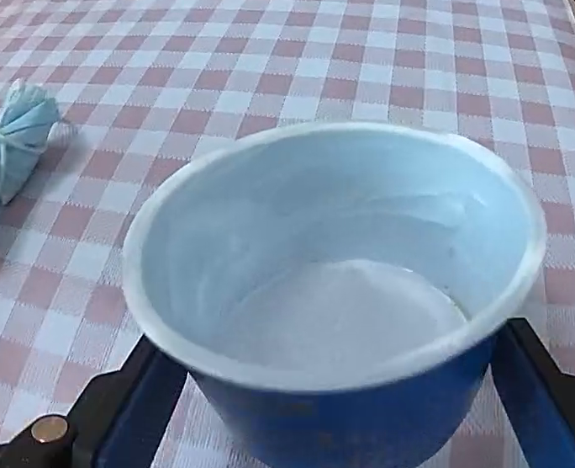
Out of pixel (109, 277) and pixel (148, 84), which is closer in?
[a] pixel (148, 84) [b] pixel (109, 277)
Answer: b
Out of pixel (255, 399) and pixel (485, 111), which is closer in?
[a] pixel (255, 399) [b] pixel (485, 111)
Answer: a
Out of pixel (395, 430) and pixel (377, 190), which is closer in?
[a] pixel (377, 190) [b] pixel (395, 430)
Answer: b
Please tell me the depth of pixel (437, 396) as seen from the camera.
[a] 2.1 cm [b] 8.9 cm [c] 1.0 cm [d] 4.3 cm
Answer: b
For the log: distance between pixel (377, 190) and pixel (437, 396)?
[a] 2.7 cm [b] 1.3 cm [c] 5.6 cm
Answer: c
